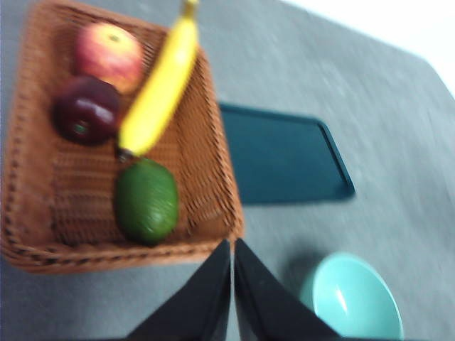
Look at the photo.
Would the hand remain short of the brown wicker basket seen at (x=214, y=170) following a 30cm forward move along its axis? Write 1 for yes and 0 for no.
0
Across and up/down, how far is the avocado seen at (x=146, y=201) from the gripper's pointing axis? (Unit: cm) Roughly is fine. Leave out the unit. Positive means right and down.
-8, 5
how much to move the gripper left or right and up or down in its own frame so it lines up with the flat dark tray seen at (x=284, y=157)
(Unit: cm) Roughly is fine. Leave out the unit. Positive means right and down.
8, 8
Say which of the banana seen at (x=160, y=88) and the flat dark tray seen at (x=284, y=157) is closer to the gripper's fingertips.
banana
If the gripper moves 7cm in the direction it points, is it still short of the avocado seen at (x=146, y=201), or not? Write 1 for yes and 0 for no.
1
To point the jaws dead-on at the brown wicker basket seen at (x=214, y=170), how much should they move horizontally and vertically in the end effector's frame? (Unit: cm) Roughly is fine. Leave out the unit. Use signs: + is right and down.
-2, 5
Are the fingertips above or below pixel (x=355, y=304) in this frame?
above
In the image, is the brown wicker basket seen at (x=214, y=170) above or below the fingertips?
above
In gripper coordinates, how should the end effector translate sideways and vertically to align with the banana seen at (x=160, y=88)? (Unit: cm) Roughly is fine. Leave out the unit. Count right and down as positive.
-8, -3
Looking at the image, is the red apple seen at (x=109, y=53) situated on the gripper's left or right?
left
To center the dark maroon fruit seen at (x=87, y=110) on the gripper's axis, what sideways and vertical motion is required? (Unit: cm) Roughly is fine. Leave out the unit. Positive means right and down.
-13, -2
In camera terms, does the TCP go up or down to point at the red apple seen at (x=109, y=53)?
up
